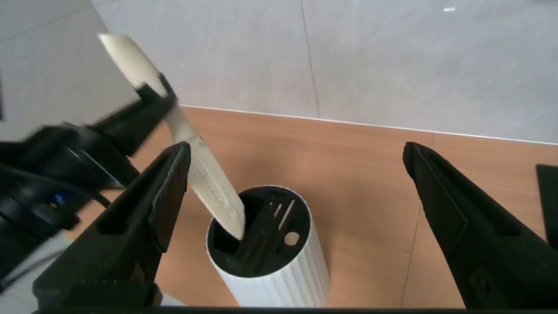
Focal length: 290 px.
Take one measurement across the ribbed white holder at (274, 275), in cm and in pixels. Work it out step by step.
Real size: about 13.4 cm
Endpoints: (232, 292), (323, 257)
Size in the image = sqrt((323 - 232)^2 + (292 - 257)^2) = 97 px
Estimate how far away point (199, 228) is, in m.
0.664
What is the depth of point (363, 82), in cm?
72.2
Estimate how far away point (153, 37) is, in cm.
96.5
